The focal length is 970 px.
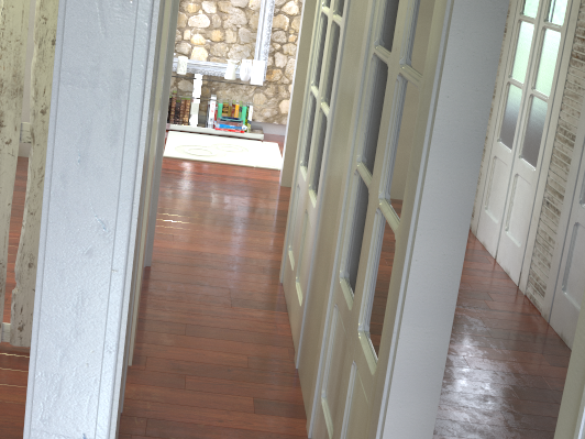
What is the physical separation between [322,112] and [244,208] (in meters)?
2.39

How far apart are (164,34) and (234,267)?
217cm

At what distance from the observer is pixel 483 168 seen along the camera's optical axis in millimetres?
7287

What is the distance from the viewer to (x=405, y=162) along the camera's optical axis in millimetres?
7983

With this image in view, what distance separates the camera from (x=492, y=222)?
6.98 m

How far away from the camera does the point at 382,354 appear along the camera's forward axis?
2862 millimetres

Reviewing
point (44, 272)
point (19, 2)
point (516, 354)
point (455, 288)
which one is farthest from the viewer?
point (516, 354)

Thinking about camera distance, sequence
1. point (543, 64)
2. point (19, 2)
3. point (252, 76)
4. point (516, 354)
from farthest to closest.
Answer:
point (252, 76) > point (543, 64) > point (516, 354) > point (19, 2)

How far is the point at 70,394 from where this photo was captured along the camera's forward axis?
4.57 feet

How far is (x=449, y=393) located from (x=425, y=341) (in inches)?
81.8

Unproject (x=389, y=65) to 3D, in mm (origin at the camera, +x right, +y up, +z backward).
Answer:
(319, 506, -3216)

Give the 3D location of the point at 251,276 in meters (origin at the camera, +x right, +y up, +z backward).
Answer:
(-0.25, -0.34, -5.82)

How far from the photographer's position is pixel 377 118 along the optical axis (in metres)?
3.77

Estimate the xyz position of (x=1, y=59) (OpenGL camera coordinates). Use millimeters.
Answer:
(-1247, 681, -4047)

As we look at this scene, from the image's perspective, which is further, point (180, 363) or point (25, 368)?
point (180, 363)

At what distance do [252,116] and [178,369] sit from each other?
18.4ft

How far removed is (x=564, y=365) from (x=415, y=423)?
2.67 metres

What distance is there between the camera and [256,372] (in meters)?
4.61

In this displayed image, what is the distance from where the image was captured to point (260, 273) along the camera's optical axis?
5.90 m

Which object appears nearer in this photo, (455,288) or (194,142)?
(455,288)

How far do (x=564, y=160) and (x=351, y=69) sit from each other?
222 cm

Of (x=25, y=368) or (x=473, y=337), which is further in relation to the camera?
(x=473, y=337)

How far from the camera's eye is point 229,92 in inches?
384
